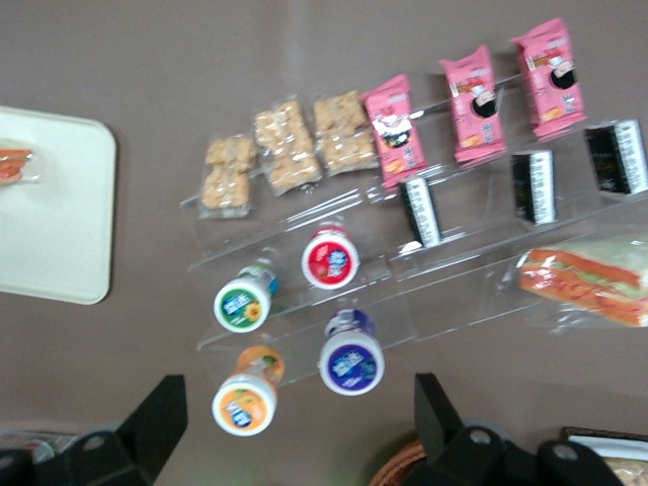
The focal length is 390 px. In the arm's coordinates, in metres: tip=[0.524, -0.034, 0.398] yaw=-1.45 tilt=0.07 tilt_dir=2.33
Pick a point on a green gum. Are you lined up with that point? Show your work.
Green gum: at (244, 302)
Where the gripper would land: (332, 257)
Gap right in the picture ≈ -0.092 m
Gap up in the picture ≈ -0.047 m
Picture right, in the arm's axes = (cos(yaw), sin(yaw)) = (cos(-1.45), sin(-1.45)) = (0.121, -0.993)
Picture up, in the arm's axes = (-sin(yaw), cos(yaw)) = (0.993, 0.121)
Move = gap right * picture right + gap up * picture up = -0.092 * (0.121, -0.993) + (-0.047) * (0.993, 0.121) = (-0.058, 0.086) m
New position = tip + move = (0.524, -0.034) + (-0.058, 0.086) = (0.466, 0.052) m
Distance to move = sqrt((-0.058)^2 + 0.086^2) = 0.104 m
Lined up (within 0.02 m)? 0.104 >= 0.02, so no
